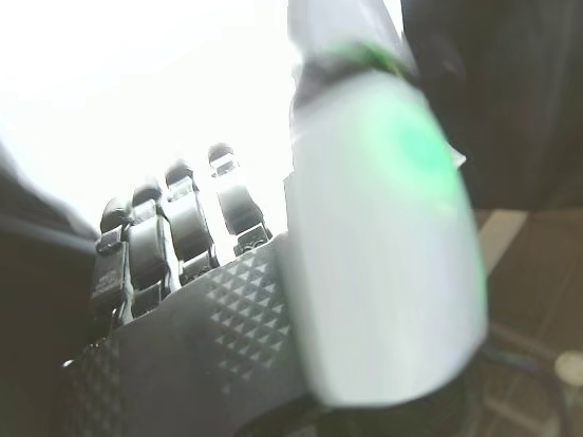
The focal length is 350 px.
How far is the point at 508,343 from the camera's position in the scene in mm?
1829

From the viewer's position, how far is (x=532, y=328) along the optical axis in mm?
1852

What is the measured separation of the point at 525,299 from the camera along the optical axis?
1.931 meters

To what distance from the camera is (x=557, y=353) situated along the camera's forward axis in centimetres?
178.0

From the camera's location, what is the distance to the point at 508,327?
1.869 metres

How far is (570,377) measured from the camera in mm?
1715

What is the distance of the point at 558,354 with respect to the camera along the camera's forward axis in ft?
5.830

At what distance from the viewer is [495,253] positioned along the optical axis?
2.053 metres

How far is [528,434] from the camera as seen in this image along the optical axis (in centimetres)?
160.1
